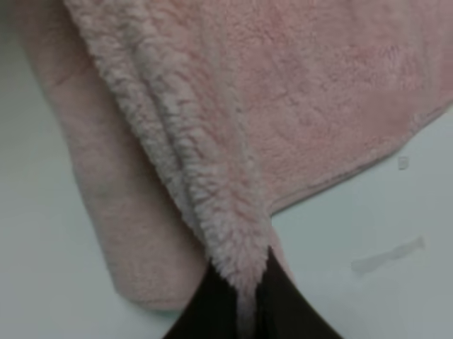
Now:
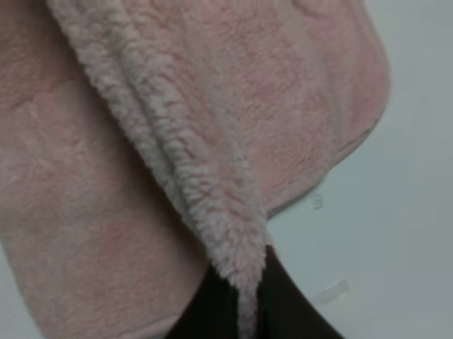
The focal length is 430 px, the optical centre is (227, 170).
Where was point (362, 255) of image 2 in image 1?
[439, 215]
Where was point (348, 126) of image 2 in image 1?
[437, 92]
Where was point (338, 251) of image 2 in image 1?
[417, 210]
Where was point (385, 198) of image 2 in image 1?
out of view
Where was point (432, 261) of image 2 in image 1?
out of view
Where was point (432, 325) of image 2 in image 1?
out of view
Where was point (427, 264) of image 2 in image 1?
out of view
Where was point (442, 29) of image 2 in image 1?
out of view
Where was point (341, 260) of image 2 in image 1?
[419, 218]
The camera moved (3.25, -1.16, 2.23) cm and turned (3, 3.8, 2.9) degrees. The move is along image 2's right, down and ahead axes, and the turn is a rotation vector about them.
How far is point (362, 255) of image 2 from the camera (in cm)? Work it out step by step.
Match in image 1: (439, 215)
Lens distortion: small
With the camera's turn undone = (439, 215) rotated by (-3, -3.8, -2.9) degrees = (408, 226)
Shift in x = 408 - 362 = 46 px
Pixels from centre = 408 - 227 = 181 px
Depth = (focal length × move right - pixels from centre × move ahead) / shift = (430 × 3.25 - 181 × 2.23) / 46 = (1397.5 - 403.63) / 46 = 993.87 / 46 = 21.6 cm
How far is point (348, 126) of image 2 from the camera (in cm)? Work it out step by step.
Match in image 1: (437, 92)
Lens distortion: small
With the camera's turn undone = (437, 92) rotated by (-3, -3.8, -2.9) degrees = (398, 108)
Shift in x = 398 - 348 = 50 px
Pixels from centre = 398 - 227 = 171 px
Depth = (focal length × move right - pixels from centre × move ahead) / shift = (430 × 3.25 - 171 × 2.23) / 50 = (1397.5 - 381.33) / 50 = 1016.17 / 50 = 20.3 cm
